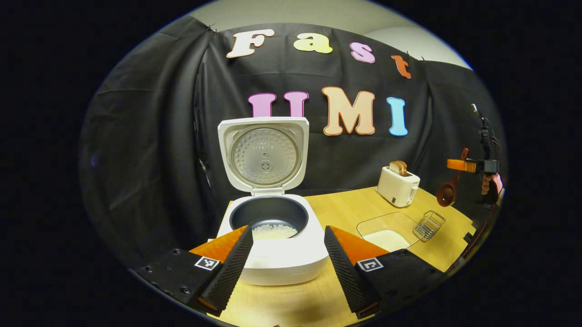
pixel (x=362, y=203) observed depth ... 61.5 centimeters
the table at (x=345, y=209) distance to camera ... 58.3 centimeters
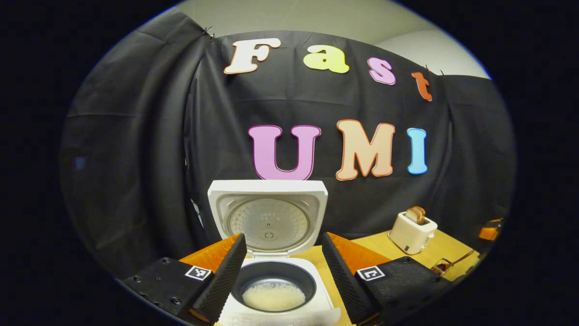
pixel (x=403, y=142) observed depth ... 64.8 centimeters
pixel (x=189, y=147) distance to camera ... 54.7 centimeters
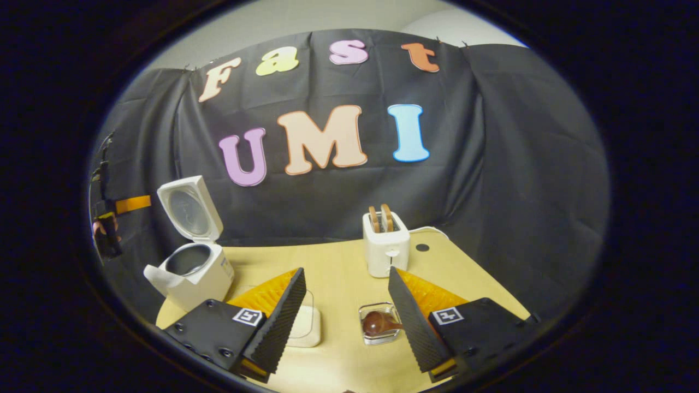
the toaster at (x=386, y=245) observed depth ... 44.6 centimeters
pixel (x=427, y=125) distance to camera ... 68.9 centimeters
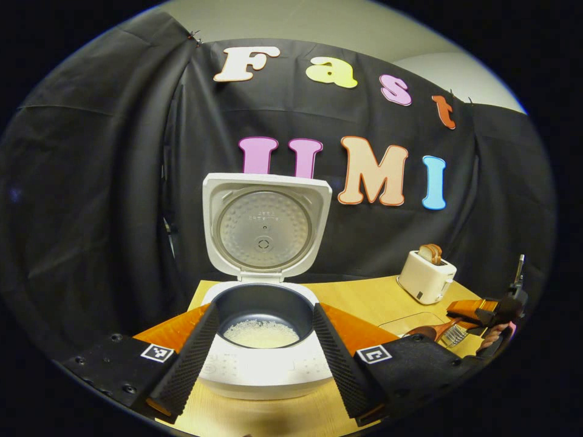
the little rice at (x=261, y=333) observed depth ... 34.6 centimeters
pixel (x=286, y=105) distance to camera ... 62.5 centimeters
